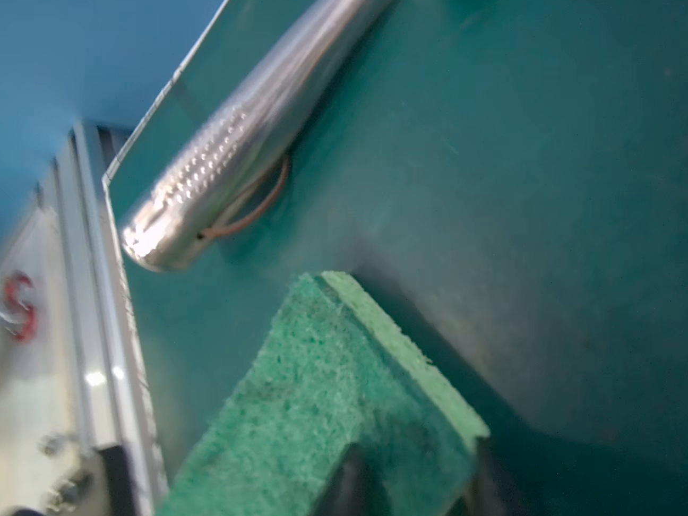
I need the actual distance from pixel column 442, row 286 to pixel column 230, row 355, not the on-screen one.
roughly 10.5 centimetres
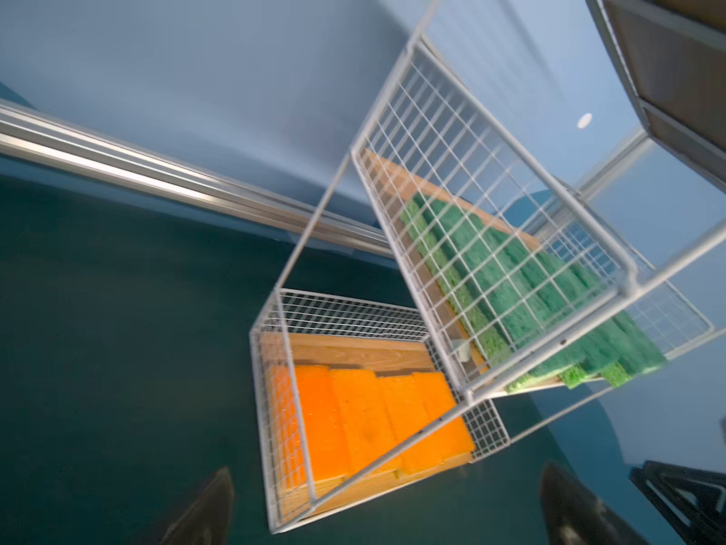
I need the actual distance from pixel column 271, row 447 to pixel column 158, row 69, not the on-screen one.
roughly 34.5 centimetres
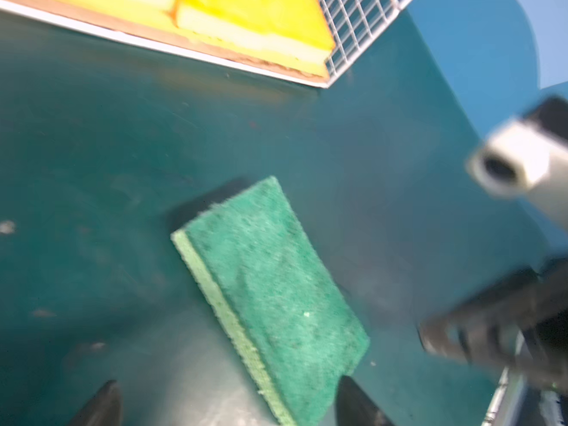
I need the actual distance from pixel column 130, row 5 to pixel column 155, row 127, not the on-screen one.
roughly 6.8 centimetres
